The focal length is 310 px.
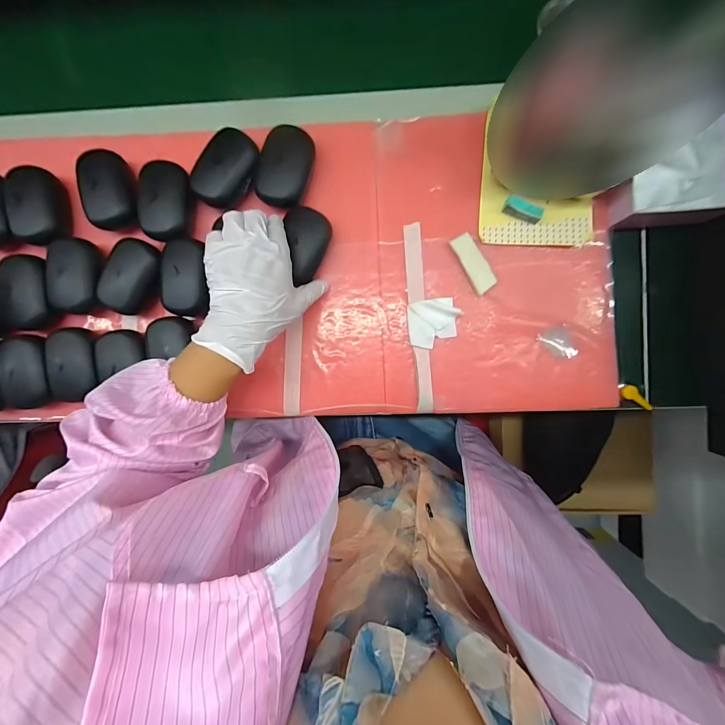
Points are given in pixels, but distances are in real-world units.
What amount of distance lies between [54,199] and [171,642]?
487 mm

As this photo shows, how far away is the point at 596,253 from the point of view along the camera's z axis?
348 millimetres

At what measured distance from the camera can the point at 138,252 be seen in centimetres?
34.4

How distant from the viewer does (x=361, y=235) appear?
36.3 centimetres

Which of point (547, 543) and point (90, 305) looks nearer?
point (547, 543)

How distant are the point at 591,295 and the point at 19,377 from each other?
66.6cm

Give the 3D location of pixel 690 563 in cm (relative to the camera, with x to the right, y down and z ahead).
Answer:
(76.3, 46.8, 71.3)

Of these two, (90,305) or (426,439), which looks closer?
(90,305)

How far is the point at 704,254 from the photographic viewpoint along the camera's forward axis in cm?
34.9

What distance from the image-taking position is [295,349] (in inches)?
14.58

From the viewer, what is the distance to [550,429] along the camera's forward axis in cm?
51.4

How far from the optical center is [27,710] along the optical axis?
113 mm

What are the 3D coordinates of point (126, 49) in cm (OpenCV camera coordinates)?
(-61.6, -81.8, 80.1)

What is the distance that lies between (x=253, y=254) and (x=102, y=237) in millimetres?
249

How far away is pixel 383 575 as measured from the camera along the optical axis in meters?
0.19

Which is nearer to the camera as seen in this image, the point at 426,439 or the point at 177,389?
the point at 177,389

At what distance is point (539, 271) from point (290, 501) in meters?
0.35

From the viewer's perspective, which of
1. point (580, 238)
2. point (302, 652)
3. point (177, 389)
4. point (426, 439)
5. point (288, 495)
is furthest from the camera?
point (426, 439)

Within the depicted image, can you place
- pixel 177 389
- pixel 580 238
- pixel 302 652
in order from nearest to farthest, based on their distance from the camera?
pixel 302 652 < pixel 177 389 < pixel 580 238

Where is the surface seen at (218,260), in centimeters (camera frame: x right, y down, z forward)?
(-13.0, -9.2, 27.7)

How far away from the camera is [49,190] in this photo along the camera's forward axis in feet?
1.20

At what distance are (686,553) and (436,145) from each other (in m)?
1.03

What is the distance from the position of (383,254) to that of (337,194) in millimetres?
88
